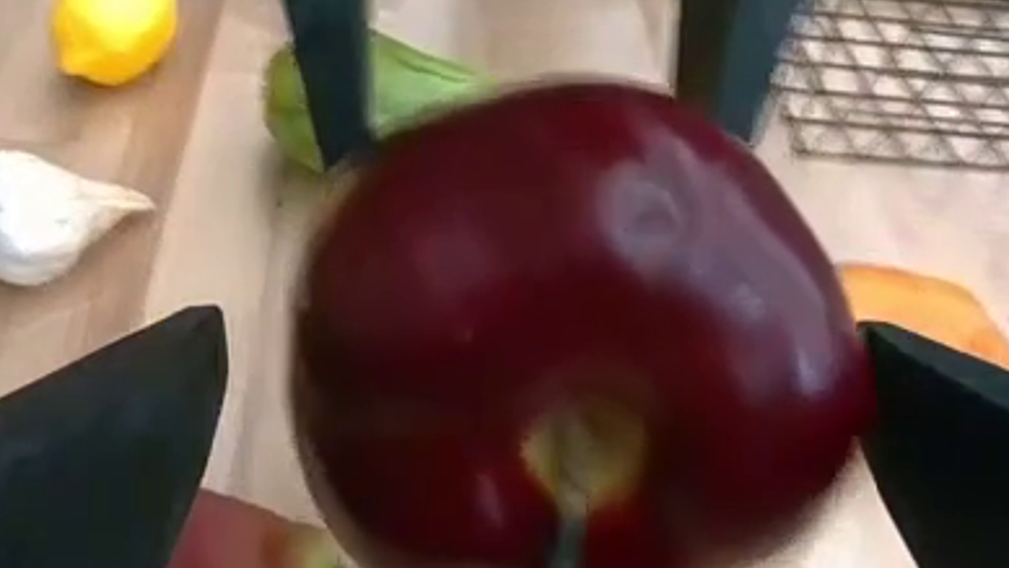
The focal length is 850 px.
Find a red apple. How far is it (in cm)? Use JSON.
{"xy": [569, 276], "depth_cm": 8.0}
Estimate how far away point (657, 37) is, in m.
0.473
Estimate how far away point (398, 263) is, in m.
0.084
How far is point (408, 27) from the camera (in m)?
0.452
